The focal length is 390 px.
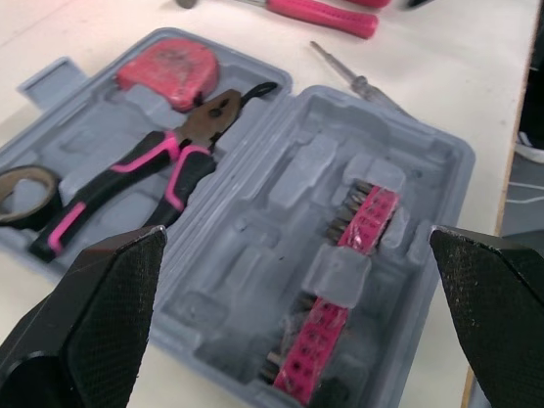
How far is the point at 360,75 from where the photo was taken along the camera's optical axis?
1.026ft

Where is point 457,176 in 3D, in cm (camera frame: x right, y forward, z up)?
(11.5, 24.1, 1.7)

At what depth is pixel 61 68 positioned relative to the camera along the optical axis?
0.254 meters

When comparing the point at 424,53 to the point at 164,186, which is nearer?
the point at 164,186

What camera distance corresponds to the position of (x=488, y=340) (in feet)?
0.255

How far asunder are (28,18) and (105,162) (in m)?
0.205

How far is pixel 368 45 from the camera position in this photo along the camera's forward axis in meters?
0.346

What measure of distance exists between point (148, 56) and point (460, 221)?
0.244 meters

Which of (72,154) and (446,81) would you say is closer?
(72,154)

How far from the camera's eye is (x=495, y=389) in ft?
0.244

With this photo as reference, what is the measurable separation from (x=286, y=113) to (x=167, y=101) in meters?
0.082

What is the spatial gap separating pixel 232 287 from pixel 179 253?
32 millimetres

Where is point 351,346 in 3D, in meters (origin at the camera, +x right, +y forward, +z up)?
(0.040, 0.191, -0.071)

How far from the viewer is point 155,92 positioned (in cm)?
26.6

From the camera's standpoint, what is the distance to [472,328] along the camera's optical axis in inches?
3.31

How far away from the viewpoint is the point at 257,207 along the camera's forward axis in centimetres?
22.5

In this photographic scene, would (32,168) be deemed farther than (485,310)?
Yes

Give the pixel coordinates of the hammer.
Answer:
(292, 7)
